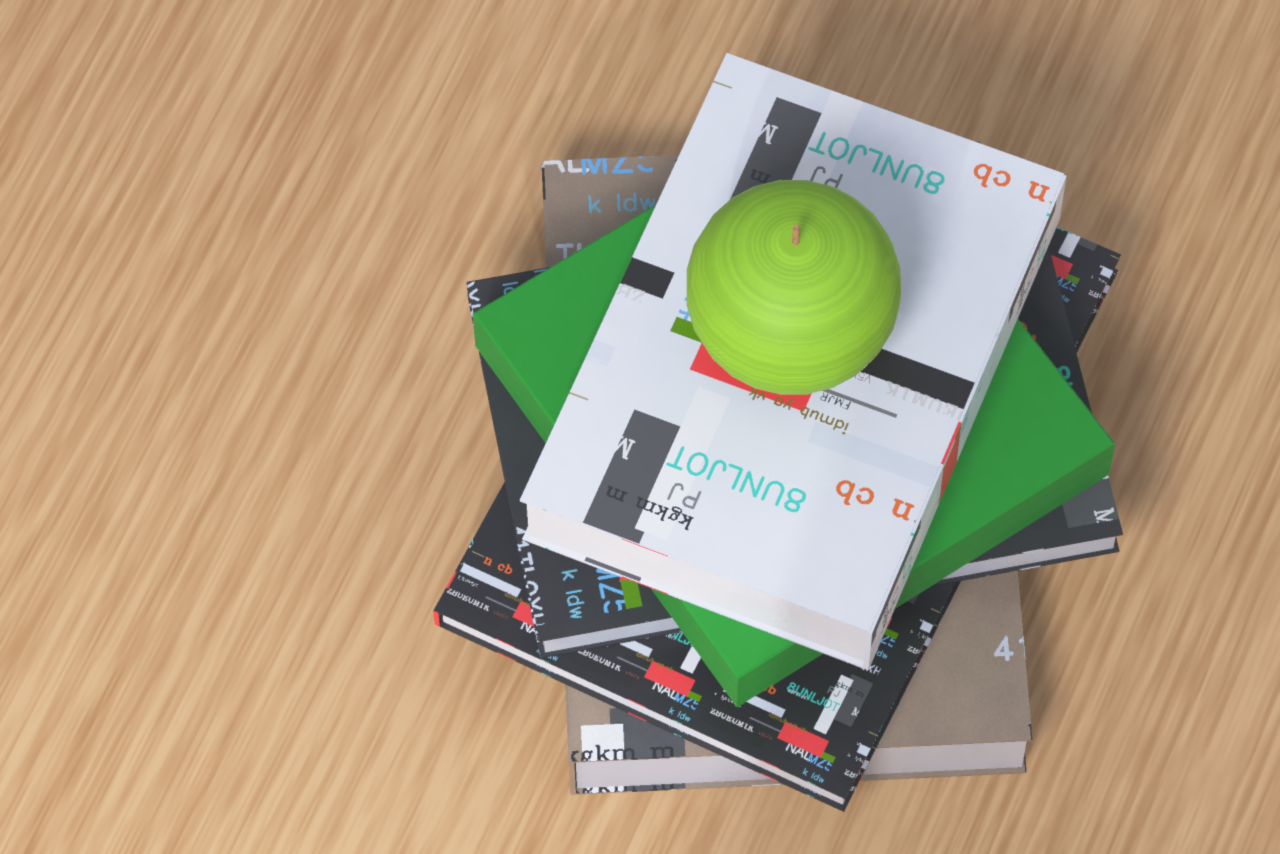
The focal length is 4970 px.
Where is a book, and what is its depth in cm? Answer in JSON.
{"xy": [794, 469], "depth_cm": 166.6}
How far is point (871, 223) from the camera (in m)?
1.64
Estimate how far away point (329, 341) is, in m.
1.82
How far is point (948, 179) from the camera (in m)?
1.71
